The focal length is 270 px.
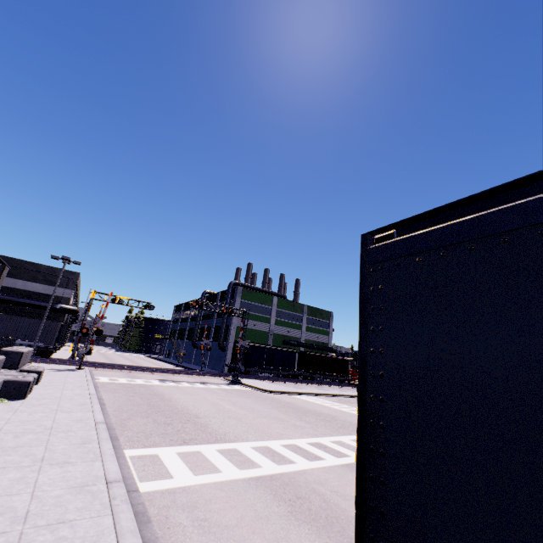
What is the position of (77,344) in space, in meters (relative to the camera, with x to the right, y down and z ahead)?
(-24.21, 9.06, 33.91)

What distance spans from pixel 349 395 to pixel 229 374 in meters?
17.5

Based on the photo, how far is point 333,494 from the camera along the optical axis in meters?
7.29

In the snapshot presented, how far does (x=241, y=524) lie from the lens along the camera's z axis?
216 inches

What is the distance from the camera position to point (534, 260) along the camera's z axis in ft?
3.46

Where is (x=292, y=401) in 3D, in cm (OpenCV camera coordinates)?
(180, 1129, 2353)

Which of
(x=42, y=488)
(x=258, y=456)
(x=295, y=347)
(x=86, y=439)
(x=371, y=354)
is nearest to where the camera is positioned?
(x=371, y=354)

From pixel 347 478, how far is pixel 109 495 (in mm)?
6646

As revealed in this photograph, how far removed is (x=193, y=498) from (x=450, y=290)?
7.59m

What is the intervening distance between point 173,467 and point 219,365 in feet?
137

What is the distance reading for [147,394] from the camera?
18.5 m

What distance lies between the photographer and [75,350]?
33.6 metres

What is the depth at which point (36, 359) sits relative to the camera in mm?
27344

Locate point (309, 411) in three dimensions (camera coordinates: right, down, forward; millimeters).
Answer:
(2716, 10101, 19531)

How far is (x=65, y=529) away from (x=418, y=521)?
5.90 m

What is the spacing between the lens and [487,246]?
1.20 m

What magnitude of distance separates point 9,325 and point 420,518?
39234 mm

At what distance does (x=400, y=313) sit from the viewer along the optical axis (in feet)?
4.74

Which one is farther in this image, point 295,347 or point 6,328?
point 295,347

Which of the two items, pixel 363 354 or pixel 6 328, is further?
pixel 6 328

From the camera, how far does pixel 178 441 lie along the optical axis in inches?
389

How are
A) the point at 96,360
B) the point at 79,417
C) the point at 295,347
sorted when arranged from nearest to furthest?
the point at 79,417, the point at 96,360, the point at 295,347

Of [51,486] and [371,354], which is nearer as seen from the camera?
[371,354]
